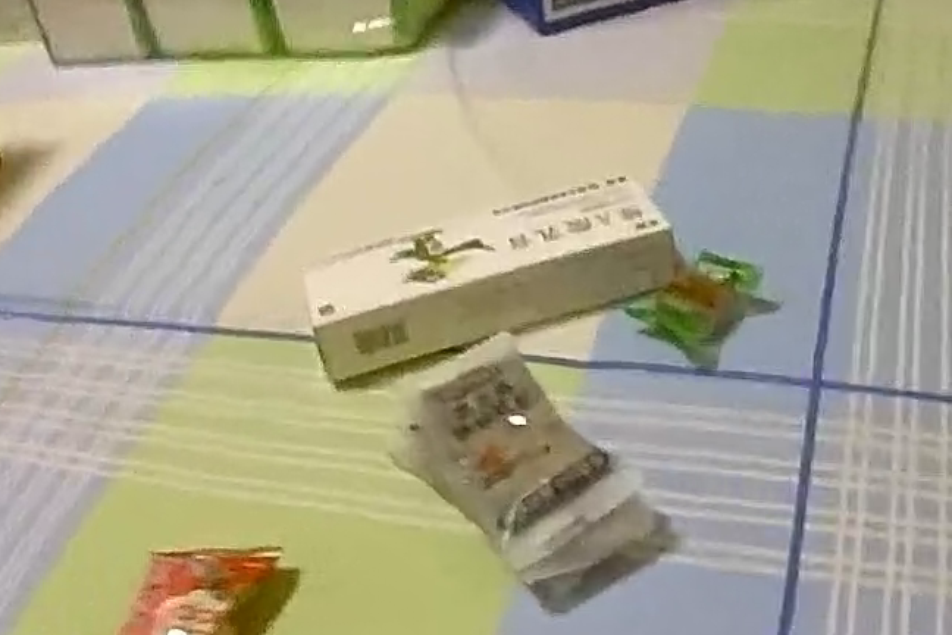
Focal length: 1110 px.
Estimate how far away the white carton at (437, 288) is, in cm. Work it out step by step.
True size ≈ 12.6 cm
Edge pixels: (312, 325), (666, 222)
Size in pixels = √((666 - 312)² + (325 - 222)²) = 369 px
Depth = focal length · true size / size in pixels = 1110 · 12.6 / 369 = 37.9 cm
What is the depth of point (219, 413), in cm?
37.1
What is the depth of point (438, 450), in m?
0.32
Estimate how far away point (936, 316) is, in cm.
37.0
